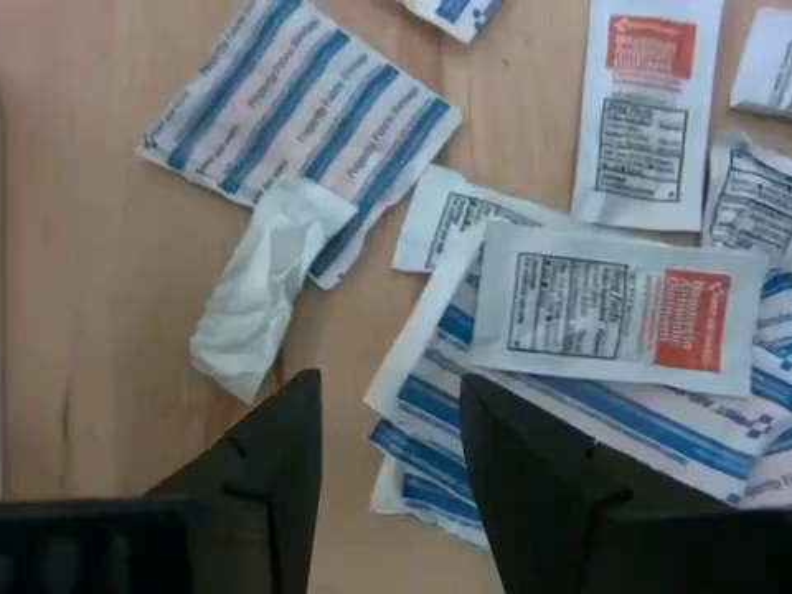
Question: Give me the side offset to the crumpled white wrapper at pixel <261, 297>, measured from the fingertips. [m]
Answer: 0.032 left

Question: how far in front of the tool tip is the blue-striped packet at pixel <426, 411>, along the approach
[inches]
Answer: 0.6

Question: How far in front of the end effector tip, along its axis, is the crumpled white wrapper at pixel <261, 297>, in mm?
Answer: 30

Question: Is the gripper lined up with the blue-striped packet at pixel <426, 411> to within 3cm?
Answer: yes

